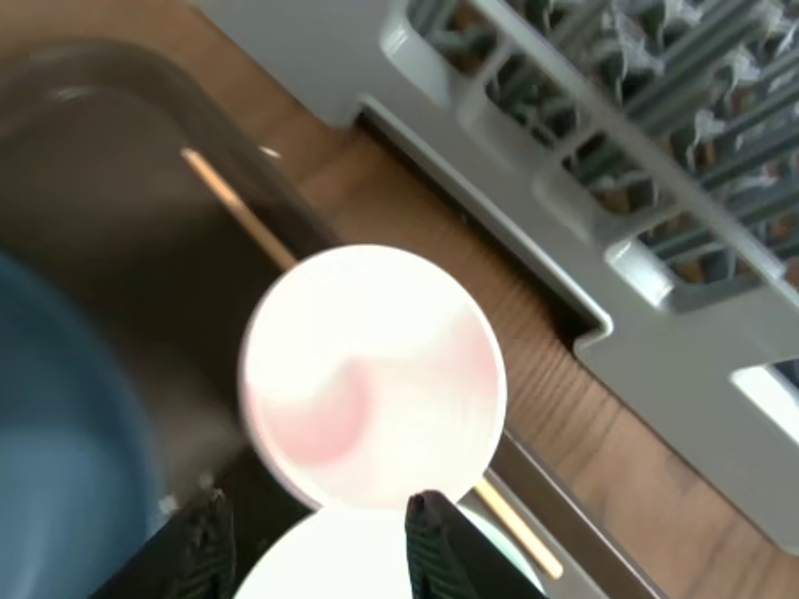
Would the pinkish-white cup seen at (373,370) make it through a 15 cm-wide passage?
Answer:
Yes.
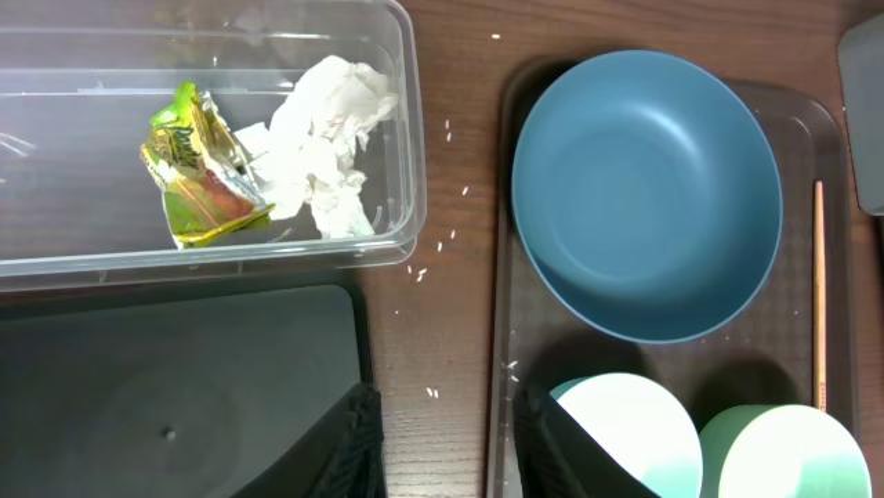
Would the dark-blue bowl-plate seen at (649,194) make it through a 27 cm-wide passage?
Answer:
Yes.
